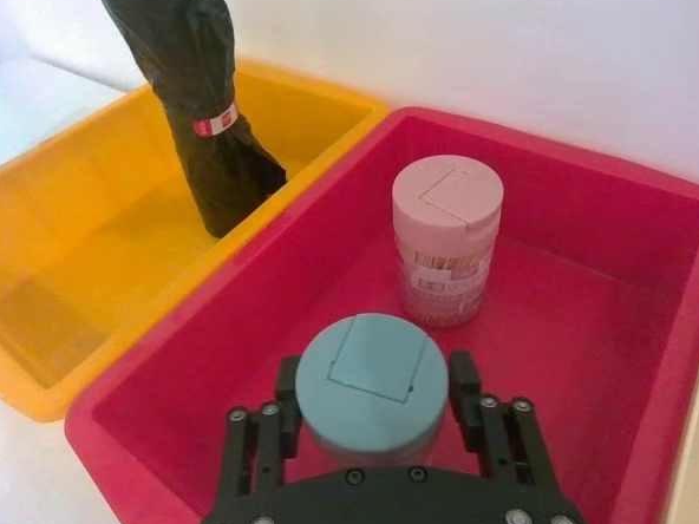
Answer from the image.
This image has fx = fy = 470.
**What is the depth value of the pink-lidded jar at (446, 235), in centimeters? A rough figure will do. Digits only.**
20

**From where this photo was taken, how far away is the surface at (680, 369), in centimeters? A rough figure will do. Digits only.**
15

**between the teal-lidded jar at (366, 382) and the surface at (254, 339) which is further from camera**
surface at (254, 339)

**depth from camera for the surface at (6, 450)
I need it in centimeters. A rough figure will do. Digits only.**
24

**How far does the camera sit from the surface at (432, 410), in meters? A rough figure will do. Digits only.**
0.15

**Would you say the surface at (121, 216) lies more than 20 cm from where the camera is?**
Yes.

